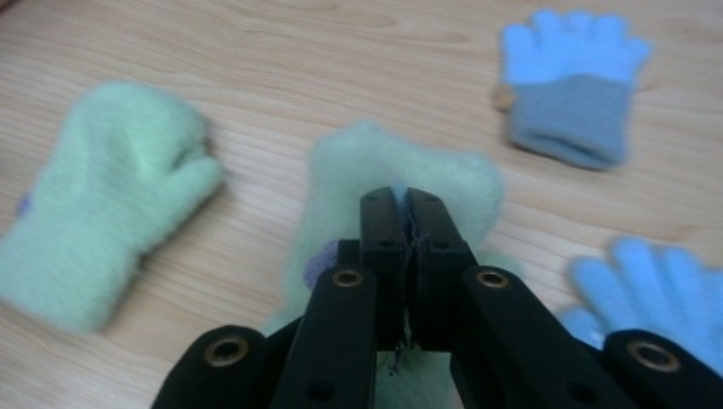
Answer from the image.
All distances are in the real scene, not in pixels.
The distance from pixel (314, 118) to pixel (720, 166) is 21.7 centimetres.
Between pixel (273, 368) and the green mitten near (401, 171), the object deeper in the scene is the green mitten near (401, 171).
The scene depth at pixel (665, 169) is 19.3 centimetres.
